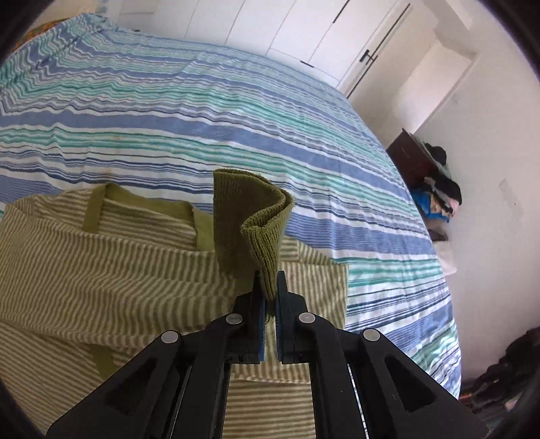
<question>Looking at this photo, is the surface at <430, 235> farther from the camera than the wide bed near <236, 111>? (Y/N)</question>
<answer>Y</answer>
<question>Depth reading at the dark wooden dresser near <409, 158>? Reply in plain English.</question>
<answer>Its depth is about 135.7 cm.</answer>
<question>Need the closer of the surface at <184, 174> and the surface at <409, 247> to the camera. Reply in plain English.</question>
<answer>That's the surface at <184, 174>.</answer>
